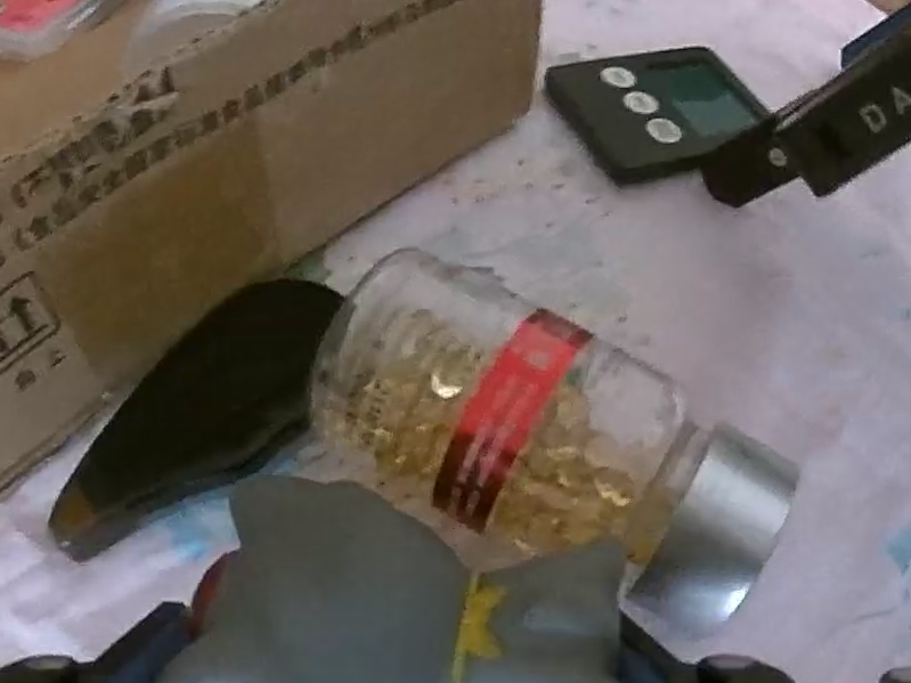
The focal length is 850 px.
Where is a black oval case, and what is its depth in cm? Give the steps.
Pixel: (205, 404)
Endpoints: (67, 553), (338, 293)
Size in the image = √((338 − 67)² + (553 − 293)²) = 376 px
Actual size ≈ 8.5 cm
Distance = focal length × actual size / size in the image = 850 × 8.5 / 376 = 19.2 cm
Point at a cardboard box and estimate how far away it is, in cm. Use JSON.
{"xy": [171, 187], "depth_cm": 16.0}
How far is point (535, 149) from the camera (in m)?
0.24
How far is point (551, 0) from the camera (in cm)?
28.5
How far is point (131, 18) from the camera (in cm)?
25.5
